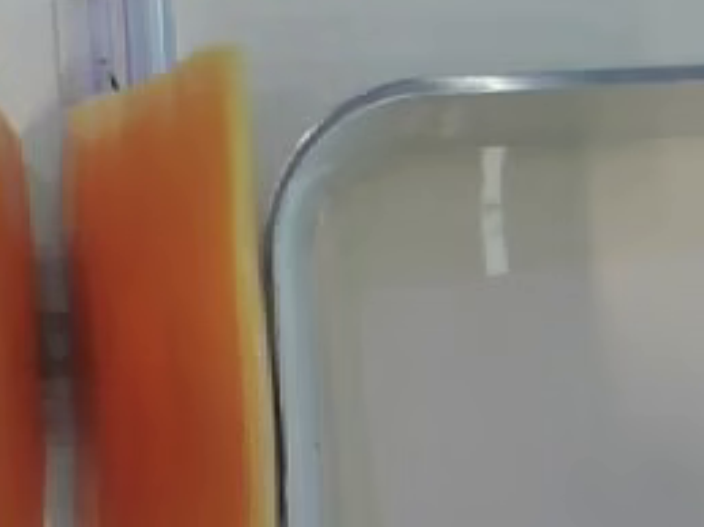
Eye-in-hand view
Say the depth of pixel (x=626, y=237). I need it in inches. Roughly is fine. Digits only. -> 11
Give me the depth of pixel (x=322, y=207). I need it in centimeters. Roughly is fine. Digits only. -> 26
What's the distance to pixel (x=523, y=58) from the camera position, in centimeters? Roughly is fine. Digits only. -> 27
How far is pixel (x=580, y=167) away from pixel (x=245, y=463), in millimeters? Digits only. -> 124
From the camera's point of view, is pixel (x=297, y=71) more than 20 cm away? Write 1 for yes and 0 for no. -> 1
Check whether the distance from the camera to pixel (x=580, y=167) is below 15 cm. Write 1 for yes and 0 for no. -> 0
